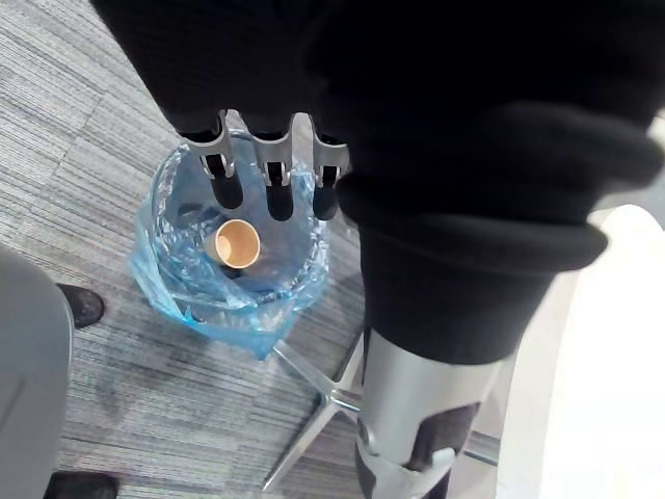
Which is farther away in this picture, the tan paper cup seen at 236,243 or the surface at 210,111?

The tan paper cup seen at 236,243.

